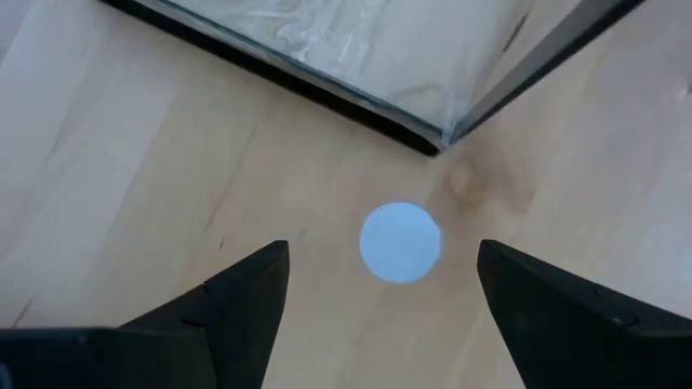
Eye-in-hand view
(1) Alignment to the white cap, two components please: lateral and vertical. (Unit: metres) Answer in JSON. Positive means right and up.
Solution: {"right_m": 0.006, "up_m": 0.004}
